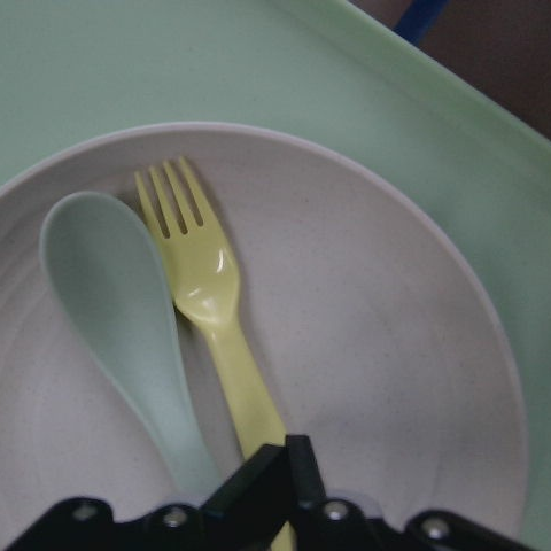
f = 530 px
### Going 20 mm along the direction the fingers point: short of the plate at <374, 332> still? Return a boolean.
True

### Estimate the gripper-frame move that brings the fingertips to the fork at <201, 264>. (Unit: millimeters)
Go 25 mm left, 59 mm up and 31 mm forward.

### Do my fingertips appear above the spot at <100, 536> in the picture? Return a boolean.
True.

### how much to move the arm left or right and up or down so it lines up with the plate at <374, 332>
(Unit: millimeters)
36 mm right and 35 mm up, roughly.

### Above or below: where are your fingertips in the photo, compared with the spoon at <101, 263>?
In the photo, the fingertips are below the spoon at <101, 263>.

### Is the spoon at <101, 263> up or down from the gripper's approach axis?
In the gripper's frame, the vertical direction toward the spoon at <101, 263> is up.

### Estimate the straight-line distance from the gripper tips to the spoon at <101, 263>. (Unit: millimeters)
The spoon at <101, 263> is 92 mm away.

